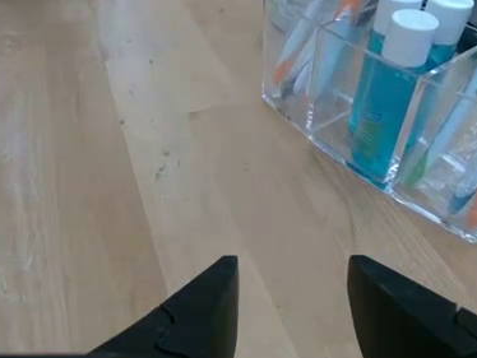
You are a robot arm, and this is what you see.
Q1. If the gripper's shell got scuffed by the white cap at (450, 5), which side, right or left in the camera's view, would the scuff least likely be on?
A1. left

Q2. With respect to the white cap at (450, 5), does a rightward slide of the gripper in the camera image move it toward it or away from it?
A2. toward it

